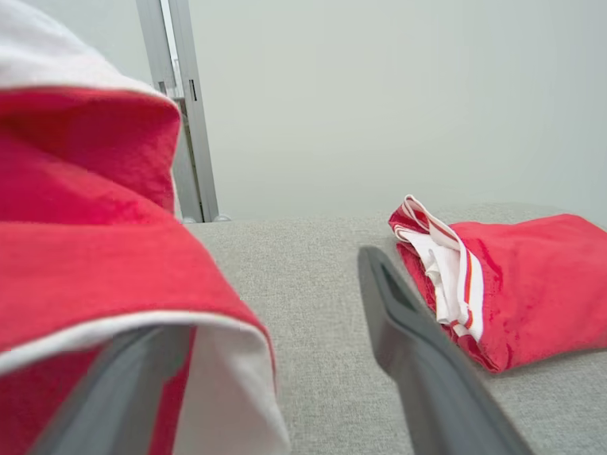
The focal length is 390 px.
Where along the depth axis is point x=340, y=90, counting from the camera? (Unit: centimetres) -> 69.2 cm
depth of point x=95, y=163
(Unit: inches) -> 4.7 in
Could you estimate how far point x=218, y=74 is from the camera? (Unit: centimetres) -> 66.5 cm
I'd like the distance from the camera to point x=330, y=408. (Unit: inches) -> 9.2 in
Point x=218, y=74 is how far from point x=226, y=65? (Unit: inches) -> 0.8 in
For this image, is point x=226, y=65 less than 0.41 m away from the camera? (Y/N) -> N
